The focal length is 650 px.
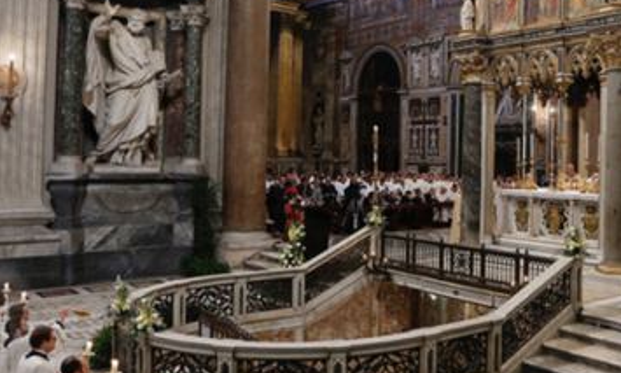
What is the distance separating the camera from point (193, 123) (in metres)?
12.3

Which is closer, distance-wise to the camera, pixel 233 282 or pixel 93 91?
pixel 233 282

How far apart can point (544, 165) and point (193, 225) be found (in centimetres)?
1034

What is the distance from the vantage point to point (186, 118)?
1235cm

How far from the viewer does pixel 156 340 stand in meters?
6.03

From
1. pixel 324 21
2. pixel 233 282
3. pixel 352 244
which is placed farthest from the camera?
pixel 324 21

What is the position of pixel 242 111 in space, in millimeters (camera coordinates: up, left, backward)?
(1399, 1199, -12156)

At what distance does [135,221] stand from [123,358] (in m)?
5.48

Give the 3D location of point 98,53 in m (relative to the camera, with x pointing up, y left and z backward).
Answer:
(2.28, 3.53, -11.50)

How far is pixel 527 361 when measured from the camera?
6.57 m

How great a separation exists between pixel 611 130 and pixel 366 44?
17.1 metres

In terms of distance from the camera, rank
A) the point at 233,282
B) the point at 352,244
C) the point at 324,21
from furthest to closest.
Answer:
the point at 324,21
the point at 352,244
the point at 233,282

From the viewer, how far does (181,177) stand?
12208 millimetres

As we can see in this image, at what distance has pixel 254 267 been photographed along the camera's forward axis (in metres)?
12.0

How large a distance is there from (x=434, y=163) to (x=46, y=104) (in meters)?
14.1

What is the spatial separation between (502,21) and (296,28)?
15365mm

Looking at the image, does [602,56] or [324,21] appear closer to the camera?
[602,56]

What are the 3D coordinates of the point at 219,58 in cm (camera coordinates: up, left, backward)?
(244, 167, -1256)

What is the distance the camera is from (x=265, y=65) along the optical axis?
1230 centimetres

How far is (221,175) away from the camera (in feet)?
41.3

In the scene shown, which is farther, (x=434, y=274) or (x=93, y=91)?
(x=93, y=91)

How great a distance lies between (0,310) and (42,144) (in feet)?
16.9

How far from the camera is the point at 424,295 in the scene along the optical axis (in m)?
10.0
